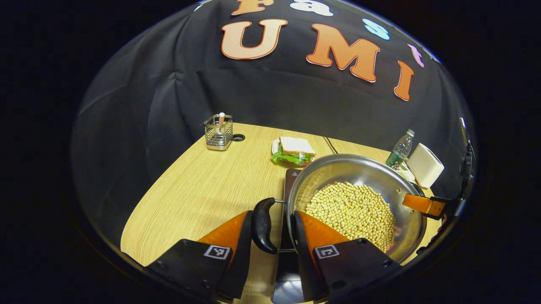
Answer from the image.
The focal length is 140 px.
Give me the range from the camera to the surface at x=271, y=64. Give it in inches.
Maybe 17.9 inches.
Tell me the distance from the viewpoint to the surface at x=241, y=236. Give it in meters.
That's 0.086 meters.
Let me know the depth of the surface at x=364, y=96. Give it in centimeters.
The camera is 45.3 centimeters from the surface at x=364, y=96.
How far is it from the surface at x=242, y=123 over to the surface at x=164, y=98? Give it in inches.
Looks like 16.4 inches.
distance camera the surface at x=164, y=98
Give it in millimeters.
It's 412 millimeters away.
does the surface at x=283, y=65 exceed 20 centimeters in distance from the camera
yes
